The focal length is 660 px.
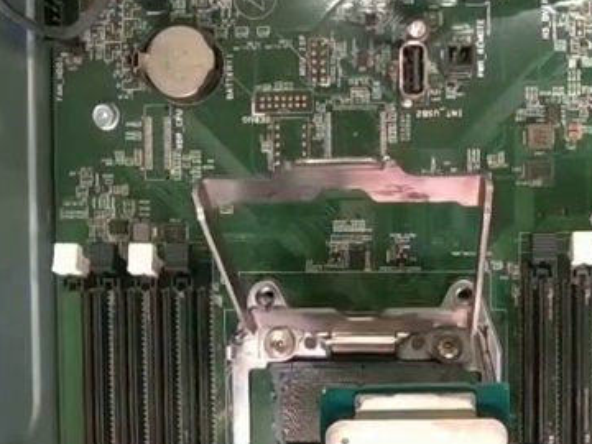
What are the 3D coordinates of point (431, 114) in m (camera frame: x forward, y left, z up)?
(0.178, -0.038, 0.030)

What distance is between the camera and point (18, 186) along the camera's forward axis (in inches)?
7.34

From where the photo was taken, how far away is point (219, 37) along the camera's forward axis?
0.189m

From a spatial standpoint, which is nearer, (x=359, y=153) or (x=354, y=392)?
(x=354, y=392)

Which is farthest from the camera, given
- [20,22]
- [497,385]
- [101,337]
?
[101,337]

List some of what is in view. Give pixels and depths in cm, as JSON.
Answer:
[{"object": "green circuit board", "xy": [576, 140], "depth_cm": 17.1}, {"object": "cpu cover", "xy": [341, 183], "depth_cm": 18.3}]

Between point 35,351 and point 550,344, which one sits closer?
point 550,344

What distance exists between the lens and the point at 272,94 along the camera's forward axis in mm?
186

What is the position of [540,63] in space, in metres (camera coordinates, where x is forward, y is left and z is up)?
(0.173, -0.067, 0.044)

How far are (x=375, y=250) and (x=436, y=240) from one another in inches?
0.68

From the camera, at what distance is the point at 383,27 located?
18.0 centimetres

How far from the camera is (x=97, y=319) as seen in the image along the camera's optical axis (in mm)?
194

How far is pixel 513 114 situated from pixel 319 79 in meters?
0.055

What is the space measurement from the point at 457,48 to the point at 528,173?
0.128 feet

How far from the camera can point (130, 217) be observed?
195 mm

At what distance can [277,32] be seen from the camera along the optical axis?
186 mm

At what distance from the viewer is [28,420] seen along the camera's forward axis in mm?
191

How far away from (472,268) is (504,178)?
0.027 metres
